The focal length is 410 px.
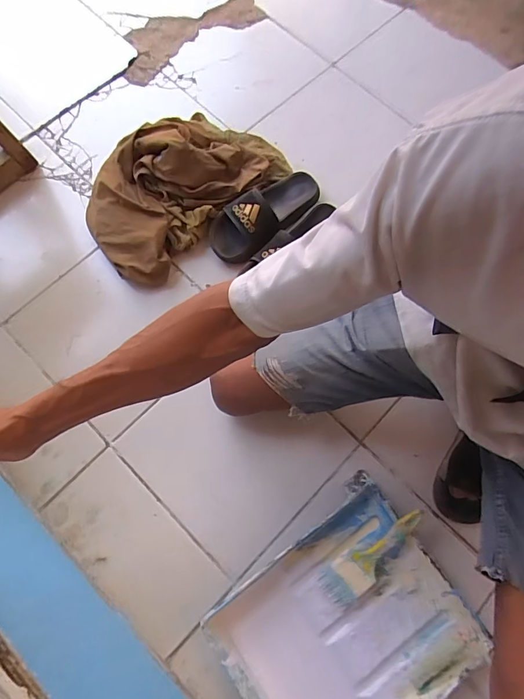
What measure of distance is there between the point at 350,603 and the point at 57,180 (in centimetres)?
99.4

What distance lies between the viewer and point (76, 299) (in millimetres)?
831

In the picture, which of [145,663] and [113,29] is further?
[113,29]

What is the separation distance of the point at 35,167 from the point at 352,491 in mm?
910

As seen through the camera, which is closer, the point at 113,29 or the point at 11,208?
the point at 11,208

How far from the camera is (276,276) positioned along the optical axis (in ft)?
1.101

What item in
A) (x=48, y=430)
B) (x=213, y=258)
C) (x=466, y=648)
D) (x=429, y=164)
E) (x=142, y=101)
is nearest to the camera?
(x=429, y=164)

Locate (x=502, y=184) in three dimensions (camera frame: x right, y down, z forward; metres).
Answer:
(0.125, -0.086, 0.213)

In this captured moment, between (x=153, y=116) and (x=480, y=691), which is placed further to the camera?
(x=153, y=116)

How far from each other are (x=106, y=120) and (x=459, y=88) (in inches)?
35.01

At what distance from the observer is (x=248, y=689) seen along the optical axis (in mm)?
600

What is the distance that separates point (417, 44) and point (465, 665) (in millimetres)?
1335

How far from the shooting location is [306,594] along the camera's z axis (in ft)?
2.180

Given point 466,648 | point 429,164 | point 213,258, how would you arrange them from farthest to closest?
point 213,258
point 466,648
point 429,164

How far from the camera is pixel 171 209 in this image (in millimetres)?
810

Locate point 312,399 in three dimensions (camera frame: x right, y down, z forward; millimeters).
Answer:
(80, 79, 643)

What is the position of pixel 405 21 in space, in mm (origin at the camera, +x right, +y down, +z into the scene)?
(370, -846, 1057)

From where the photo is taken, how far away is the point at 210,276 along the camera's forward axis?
0.819 meters

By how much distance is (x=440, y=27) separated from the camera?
107.3 cm

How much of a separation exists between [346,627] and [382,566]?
10.9 centimetres

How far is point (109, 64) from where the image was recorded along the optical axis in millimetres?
1145

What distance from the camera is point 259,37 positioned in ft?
3.175

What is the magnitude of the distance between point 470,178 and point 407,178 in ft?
0.124
